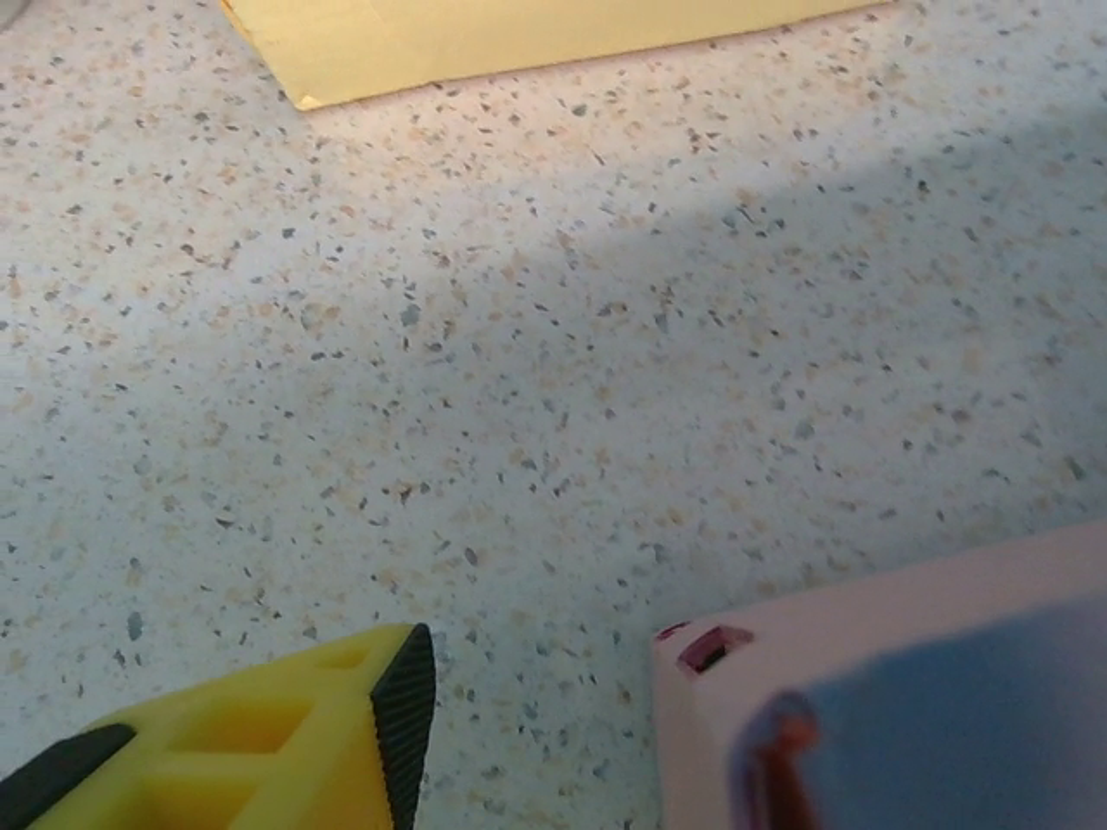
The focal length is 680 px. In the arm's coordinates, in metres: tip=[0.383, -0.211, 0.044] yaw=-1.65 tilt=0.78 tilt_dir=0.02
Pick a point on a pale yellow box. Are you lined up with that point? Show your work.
Pale yellow box: pixel (332, 51)
Spot straight below the gripper: (581, 652)
Gap right in the image ≈ -0.053 m
Gap up in the image ≈ 0.128 m
Image right, in the arm's axes = (cos(yaw), sin(yaw)) = (cos(-1.65), sin(-1.65)) = (-0.079, -0.997)
Image up, in the arm's axes = (-sin(yaw), cos(yaw)) = (0.997, -0.079)
Move = gap right · image right + gap up · image up = -0.053 · (-0.079, -0.997) + 0.128 · (0.997, -0.079) = (0.132, 0.043) m
Target = tip + move = (0.383, -0.211) + (0.132, 0.043) = (0.515, -0.168) m
Length of the move = √(0.132² + 0.043²) = 0.139 m
Lined up (within 0.02 m)? 0.139 ≥ 0.02, so no
